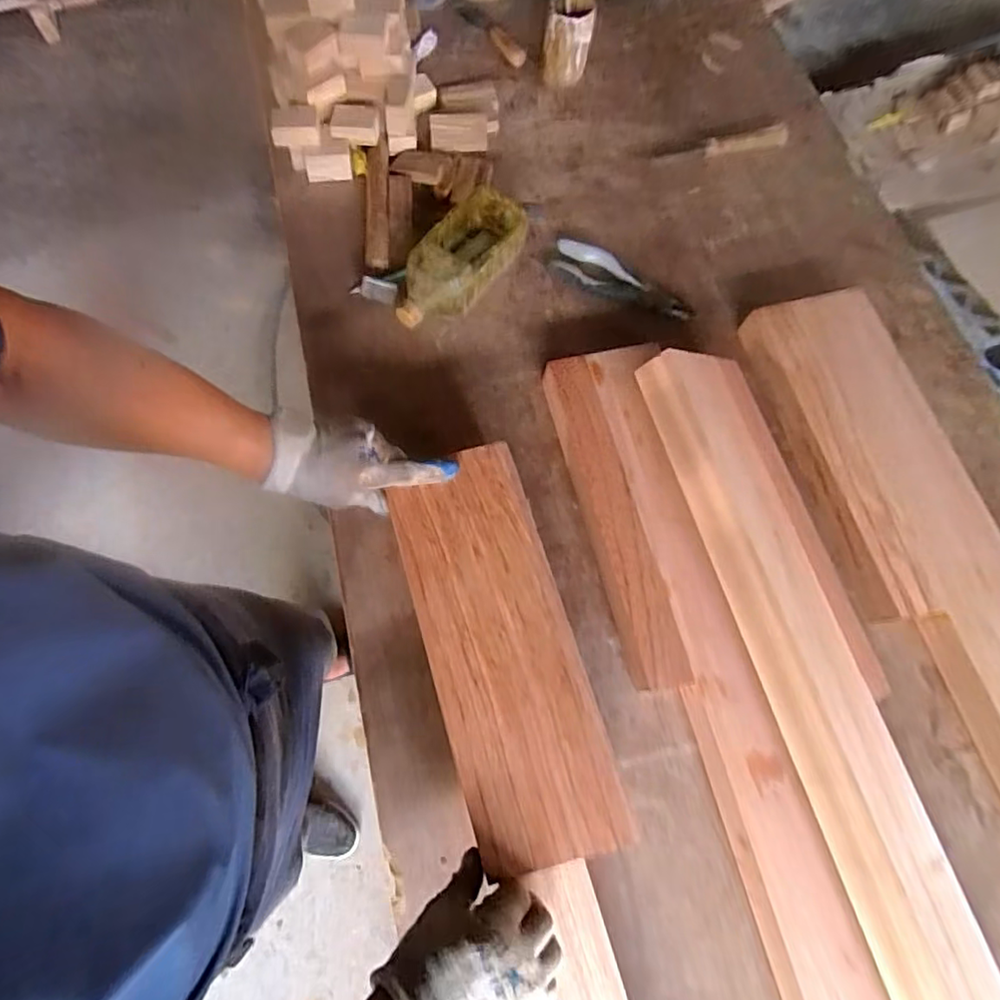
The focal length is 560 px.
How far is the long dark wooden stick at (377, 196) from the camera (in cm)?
77.3
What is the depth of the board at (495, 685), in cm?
52.3
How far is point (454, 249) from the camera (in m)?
0.697
